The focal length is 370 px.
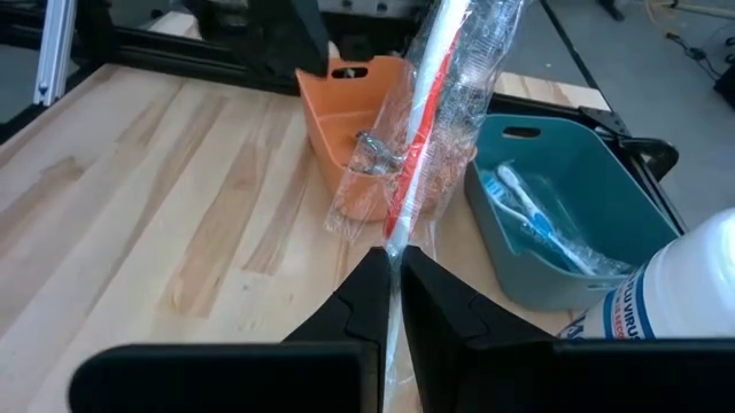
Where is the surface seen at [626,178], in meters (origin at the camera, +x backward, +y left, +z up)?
(-0.369, -0.260, 0.028)

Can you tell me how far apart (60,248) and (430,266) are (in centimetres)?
35.4

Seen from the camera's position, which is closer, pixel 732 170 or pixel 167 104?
pixel 167 104

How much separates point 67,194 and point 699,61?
434.9cm

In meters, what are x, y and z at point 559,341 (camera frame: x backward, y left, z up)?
(-0.036, -0.019, -0.013)

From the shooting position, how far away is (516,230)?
0.38 m

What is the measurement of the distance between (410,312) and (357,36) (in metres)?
0.41

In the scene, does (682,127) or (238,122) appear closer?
(238,122)

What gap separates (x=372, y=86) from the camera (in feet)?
1.53

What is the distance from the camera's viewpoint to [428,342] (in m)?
0.08

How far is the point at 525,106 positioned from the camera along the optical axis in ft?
1.80

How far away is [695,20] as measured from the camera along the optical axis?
3.67m

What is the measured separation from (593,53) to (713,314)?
351.8cm

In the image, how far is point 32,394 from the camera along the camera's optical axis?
0.796 ft

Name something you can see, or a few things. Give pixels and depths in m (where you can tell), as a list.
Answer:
- teal bin (551, 218): 0.407 m
- clear wrapper (427, 126)

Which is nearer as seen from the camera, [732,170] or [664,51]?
[732,170]

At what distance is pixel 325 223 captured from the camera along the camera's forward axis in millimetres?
373

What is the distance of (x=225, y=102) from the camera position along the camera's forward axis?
18.97 inches
